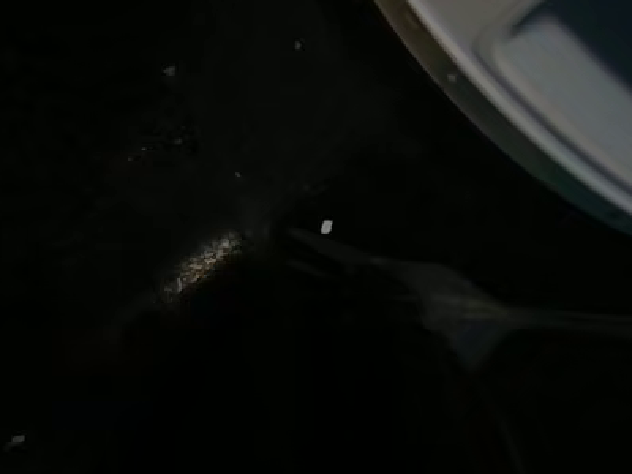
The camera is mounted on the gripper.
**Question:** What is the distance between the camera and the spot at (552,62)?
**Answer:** 0.182 meters or so.

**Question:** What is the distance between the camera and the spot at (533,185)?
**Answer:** 0.182 meters or so.

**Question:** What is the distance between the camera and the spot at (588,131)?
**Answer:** 0.180 meters or so.

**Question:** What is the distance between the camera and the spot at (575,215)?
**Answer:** 0.180 meters or so.

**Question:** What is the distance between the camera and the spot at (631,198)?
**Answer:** 0.180 meters or so.

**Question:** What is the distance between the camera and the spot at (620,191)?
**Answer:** 0.179 meters or so.

